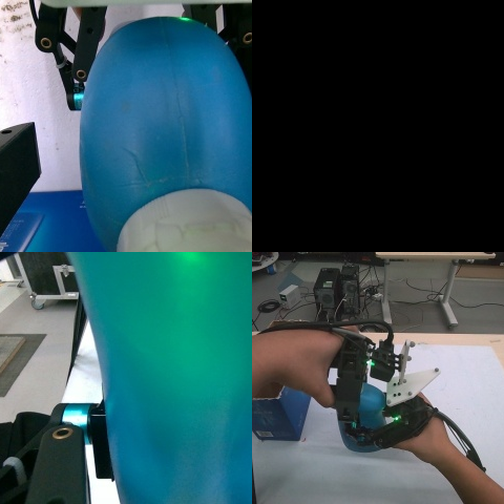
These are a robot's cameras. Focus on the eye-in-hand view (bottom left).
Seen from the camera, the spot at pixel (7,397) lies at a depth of 128 cm.
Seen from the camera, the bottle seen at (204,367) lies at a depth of 4 cm.
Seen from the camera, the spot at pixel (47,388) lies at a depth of 131 cm.
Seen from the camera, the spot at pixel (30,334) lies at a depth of 178 cm.
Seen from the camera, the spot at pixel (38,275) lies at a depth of 192 cm.
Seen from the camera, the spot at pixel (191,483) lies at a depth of 6 cm.
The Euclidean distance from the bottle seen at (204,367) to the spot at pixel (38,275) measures 217 cm.
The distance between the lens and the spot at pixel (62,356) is 152 cm.
